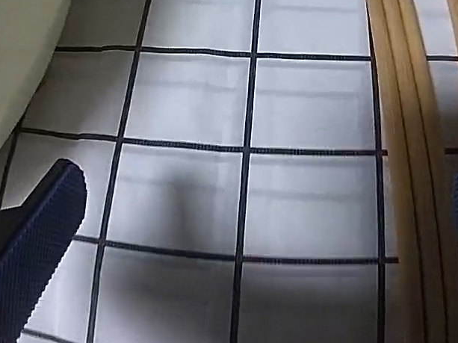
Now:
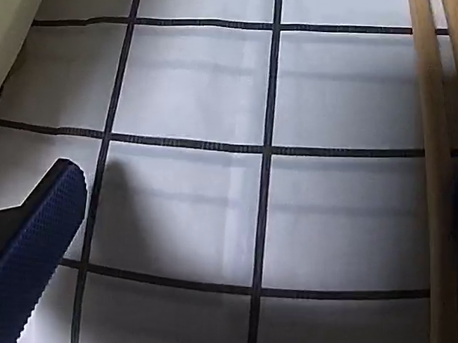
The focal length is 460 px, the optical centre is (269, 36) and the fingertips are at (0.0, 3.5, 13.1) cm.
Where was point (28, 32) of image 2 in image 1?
[52, 55]
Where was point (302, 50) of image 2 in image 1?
[276, 73]
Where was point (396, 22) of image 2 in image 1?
[352, 51]
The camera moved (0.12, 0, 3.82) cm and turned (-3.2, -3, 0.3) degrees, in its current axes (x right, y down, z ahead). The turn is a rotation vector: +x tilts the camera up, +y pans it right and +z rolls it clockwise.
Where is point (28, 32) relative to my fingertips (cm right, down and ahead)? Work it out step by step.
Match in image 1: (52, 55)
Lens distortion: large, but it mostly cancels out here
Corrected for the turn = (52, 55) rotated by (3.2, 3, -0.3) degrees = (81, 30)
Shift in x = 81 - 28 = 53 px
Pixels from centre = 81 - 269 = -188 px
Depth = (focal length × move right - pixels from centre × move ahead) / shift = (460 × 0.12 - (-188) × 3.82) / 53 = (55.2 - (-718.16)) / 53 = 773.36 / 53 = 14.6 cm
Right of the camera ≈ -8.5 cm
Down from the camera ≈ -0.1 cm
From the fingertips = (right, down, depth) - fingertips = (-8.5, -0.1, 14.6) - (0.0, 3.5, 13.1) = (-8.5, -3.6, 1.5) cm
If I closed now, would that point be between the fingertips? no
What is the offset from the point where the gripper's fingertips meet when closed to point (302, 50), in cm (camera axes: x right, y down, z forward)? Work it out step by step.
Match in image 1: (276, 73)
Lens distortion: small
Corrected for the turn = (276, 73) rotated by (3.2, 3, -0.3) degrees = (300, 47)
Shift in y = 47 - 50 = -3 px, too small to triangulate
Depth ≈ 13.8 cm
Right of the camera = (x - centre x) × depth / focal length = (302 - 269) × 13.8 / 460 = 1.0 cm
Down from the camera = (y - centre y) × depth / focal length = (50 - 36) × 13.8 / 460 = 0.4 cm
From the fingertips = (right, down, depth) - fingertips = (1.0, 0.4, 13.8) - (0.0, 3.5, 13.1) = (1.0, -3.1, 0.7) cm
If I closed now, would that point be between the fingertips? no
